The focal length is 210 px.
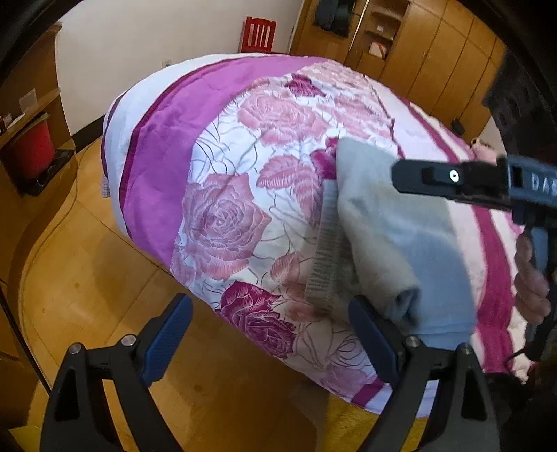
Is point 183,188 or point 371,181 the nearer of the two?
point 371,181

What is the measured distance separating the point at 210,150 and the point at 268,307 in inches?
6.75

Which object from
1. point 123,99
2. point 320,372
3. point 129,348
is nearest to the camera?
point 129,348

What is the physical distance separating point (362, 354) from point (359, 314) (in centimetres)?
7.1

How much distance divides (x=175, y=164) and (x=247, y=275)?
0.155m

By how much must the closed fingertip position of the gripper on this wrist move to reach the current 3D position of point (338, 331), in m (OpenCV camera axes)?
(0.056, 0.041, 0.022)

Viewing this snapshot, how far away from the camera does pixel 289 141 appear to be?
23.0 centimetres

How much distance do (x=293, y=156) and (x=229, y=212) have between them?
96 millimetres

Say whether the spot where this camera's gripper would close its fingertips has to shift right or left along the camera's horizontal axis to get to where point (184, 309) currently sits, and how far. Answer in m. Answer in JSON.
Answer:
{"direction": "left", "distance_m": 0.044}

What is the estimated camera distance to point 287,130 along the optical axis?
0.237 meters

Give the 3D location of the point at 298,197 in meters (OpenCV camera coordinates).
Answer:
(0.030, -0.041, 0.211)

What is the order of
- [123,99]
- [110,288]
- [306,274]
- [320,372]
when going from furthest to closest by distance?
1. [110,288]
2. [123,99]
3. [306,274]
4. [320,372]

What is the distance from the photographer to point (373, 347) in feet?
0.252

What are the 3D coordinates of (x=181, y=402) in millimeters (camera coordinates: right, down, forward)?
(-229, 436, 401)

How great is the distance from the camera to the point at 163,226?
25.2 centimetres

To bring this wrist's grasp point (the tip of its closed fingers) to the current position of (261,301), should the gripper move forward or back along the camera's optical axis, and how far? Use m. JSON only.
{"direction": "forward", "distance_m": 0.060}

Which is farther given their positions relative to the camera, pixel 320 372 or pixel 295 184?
pixel 295 184

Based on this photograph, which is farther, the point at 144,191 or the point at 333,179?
the point at 144,191

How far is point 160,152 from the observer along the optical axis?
23.5 centimetres

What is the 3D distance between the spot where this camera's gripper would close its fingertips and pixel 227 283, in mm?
84

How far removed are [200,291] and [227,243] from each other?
0.065 m

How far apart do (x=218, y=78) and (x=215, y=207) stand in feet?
0.751

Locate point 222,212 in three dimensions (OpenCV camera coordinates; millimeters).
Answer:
(-46, -24, 208)

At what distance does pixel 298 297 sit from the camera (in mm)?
184

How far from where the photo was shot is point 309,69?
516 mm

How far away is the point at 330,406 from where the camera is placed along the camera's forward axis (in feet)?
0.536

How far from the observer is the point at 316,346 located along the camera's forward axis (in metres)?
0.155
